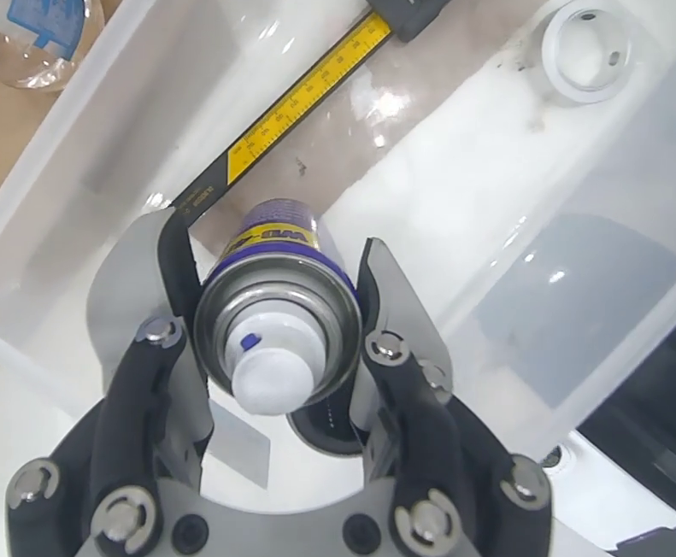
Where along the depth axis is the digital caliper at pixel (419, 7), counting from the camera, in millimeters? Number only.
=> 182
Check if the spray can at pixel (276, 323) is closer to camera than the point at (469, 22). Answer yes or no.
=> Yes.
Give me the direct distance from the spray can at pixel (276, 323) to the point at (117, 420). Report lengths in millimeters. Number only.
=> 39
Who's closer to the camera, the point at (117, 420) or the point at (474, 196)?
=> point at (117, 420)
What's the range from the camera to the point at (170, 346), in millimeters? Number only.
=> 92
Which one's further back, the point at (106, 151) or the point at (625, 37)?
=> point at (625, 37)
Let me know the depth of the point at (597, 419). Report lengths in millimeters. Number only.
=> 723
